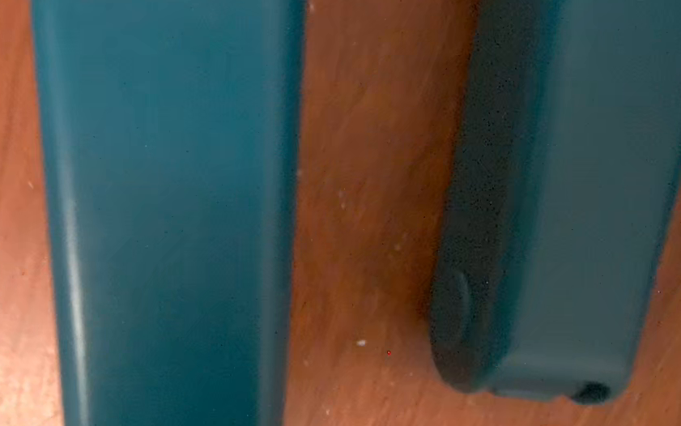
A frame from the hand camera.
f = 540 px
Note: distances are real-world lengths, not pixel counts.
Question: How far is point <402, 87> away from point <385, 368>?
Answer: Approx. 62 mm

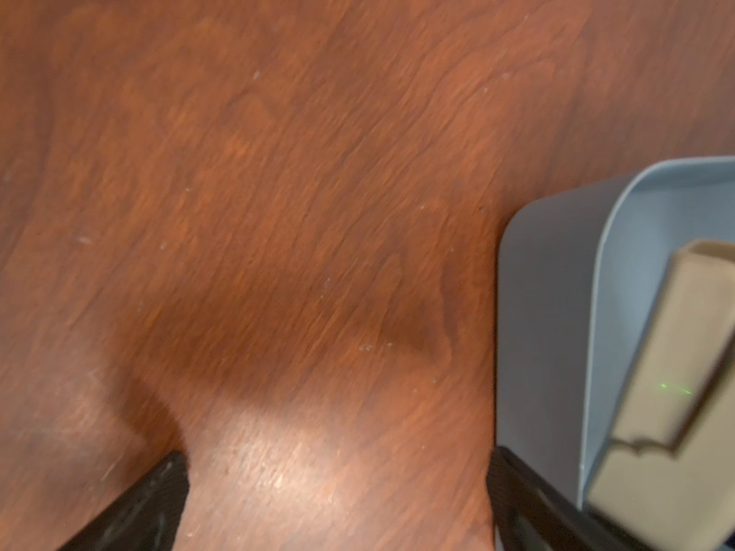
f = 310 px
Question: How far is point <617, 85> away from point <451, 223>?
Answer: Approx. 99 mm

